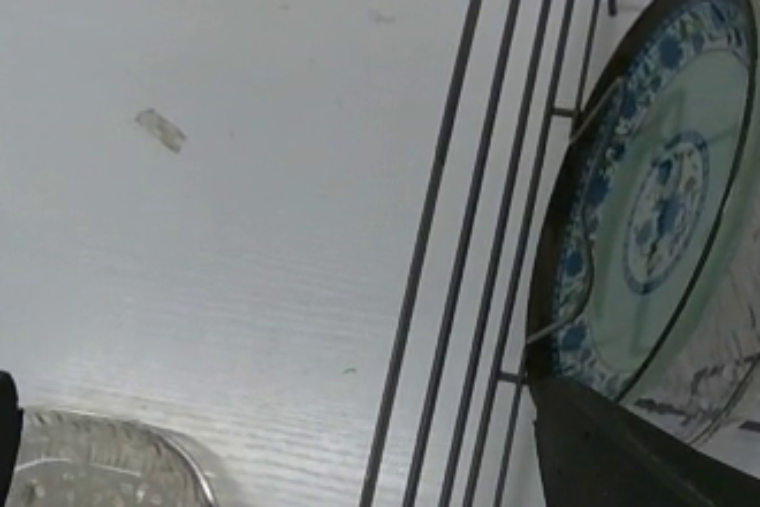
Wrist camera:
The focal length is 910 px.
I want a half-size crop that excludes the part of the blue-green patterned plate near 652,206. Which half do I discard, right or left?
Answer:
Right
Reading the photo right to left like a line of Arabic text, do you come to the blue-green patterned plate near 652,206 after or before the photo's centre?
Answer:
Before
